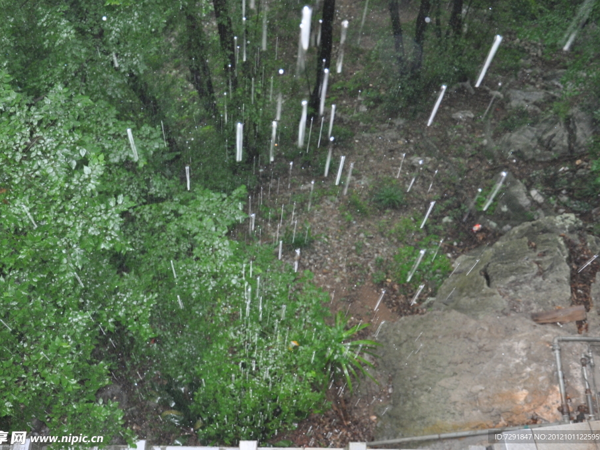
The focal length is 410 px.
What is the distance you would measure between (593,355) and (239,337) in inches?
217

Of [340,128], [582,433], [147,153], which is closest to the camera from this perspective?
[582,433]

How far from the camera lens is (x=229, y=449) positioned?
19.3 ft

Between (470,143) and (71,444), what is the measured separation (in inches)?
451

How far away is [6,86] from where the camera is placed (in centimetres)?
532

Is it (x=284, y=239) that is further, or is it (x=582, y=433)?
(x=284, y=239)

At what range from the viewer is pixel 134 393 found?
783cm

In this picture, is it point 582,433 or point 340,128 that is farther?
point 340,128

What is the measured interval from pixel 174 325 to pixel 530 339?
6228 millimetres

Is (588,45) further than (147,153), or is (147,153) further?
(588,45)

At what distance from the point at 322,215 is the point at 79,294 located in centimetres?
653

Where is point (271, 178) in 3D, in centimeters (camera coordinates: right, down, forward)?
(-81, -134, 1170)

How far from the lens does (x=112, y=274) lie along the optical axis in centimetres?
611

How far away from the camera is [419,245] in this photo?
10108mm

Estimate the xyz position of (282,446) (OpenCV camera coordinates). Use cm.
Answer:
(-30, 385, 710)

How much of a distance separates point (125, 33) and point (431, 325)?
770cm

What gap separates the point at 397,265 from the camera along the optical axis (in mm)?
9870

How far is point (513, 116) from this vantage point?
463 inches

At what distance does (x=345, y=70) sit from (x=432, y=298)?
30.7 ft

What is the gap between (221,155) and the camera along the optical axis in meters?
10.4

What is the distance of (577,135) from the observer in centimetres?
1023

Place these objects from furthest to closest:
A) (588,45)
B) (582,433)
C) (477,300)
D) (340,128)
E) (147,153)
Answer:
(340,128)
(588,45)
(477,300)
(147,153)
(582,433)

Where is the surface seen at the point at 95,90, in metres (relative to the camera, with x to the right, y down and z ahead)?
(-3.41, -2.25, 6.82)
